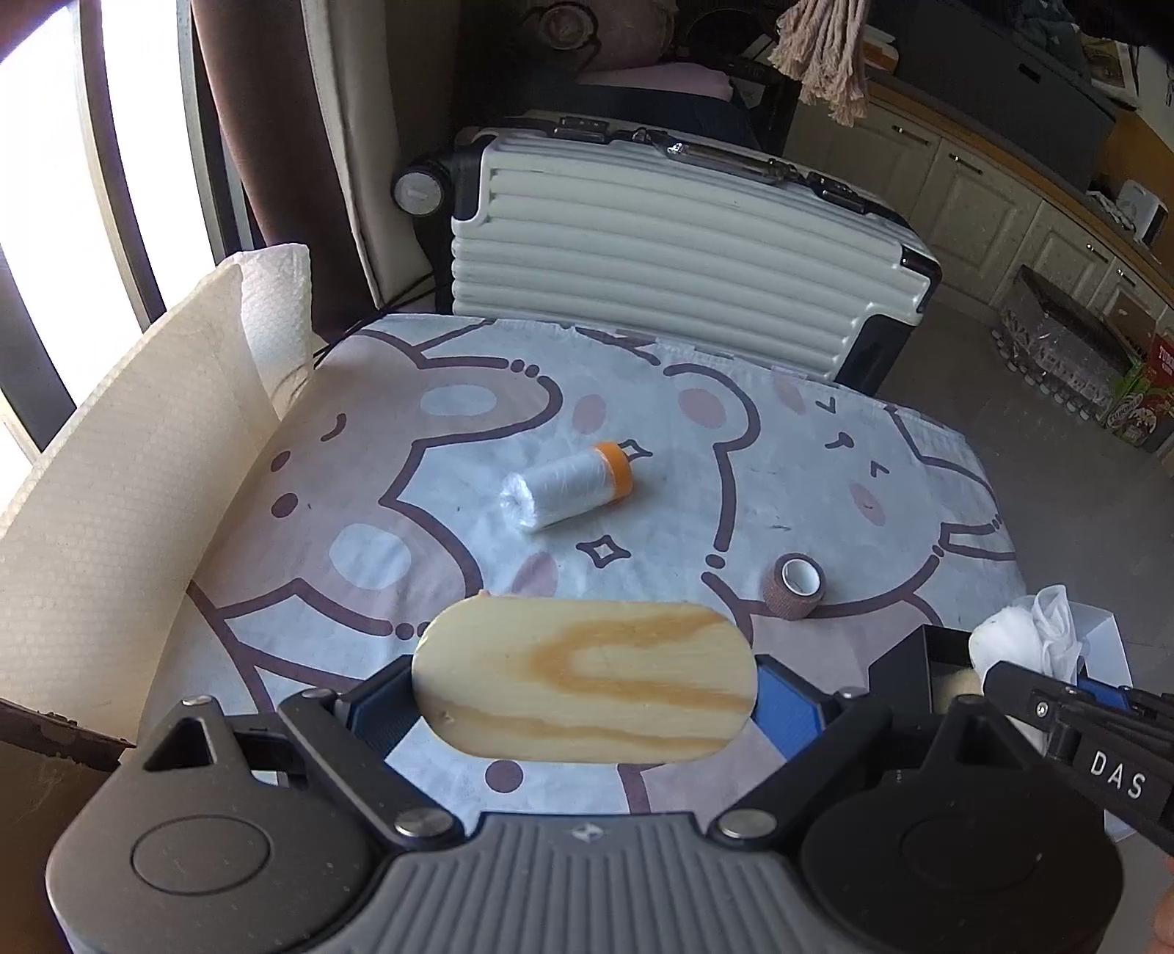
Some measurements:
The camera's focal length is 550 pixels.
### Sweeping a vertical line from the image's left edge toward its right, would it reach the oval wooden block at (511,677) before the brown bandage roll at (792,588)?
yes

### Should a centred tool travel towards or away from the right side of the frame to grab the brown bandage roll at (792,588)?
towards

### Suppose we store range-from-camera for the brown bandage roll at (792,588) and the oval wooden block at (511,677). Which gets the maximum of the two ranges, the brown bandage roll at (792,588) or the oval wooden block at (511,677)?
the brown bandage roll

